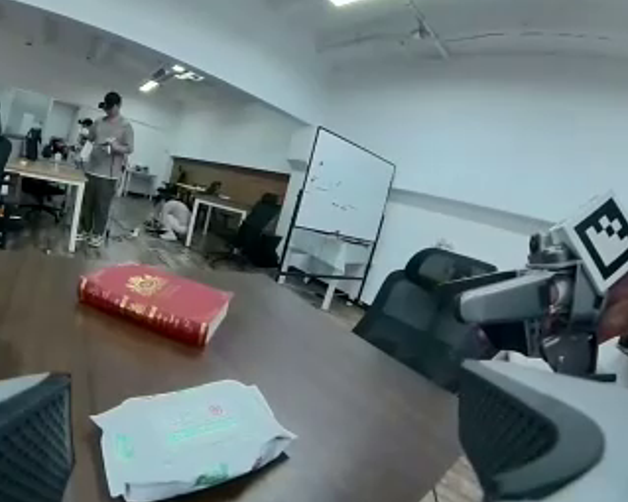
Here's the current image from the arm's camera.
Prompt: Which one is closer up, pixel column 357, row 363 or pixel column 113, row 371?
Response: pixel column 113, row 371

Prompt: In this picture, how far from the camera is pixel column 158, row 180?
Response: 5.16 m

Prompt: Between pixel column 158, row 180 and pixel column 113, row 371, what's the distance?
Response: 5.73 m

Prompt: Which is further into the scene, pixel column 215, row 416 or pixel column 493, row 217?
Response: pixel column 493, row 217

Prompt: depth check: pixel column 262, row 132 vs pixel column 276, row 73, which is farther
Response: pixel column 262, row 132

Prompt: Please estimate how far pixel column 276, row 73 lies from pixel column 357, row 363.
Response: 3.65 m

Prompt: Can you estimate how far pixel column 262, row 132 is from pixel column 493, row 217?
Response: 3.59 m

